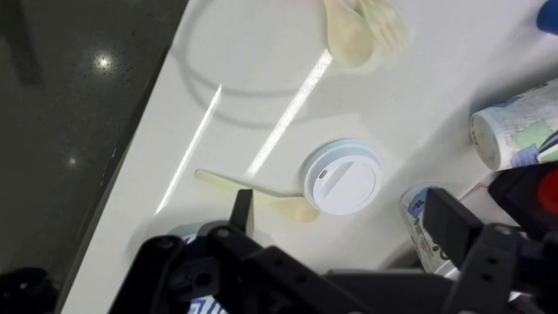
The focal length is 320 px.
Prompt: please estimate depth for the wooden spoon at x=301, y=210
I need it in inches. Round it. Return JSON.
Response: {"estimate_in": 14}

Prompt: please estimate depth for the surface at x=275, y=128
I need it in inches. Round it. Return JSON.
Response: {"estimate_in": 12}

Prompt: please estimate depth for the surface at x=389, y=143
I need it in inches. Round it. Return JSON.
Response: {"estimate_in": 13}

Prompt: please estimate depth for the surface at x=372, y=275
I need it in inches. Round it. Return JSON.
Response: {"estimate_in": 4}

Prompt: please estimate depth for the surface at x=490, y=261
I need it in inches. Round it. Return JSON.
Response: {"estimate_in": 4}

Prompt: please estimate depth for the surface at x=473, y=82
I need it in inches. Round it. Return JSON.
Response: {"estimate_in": 12}

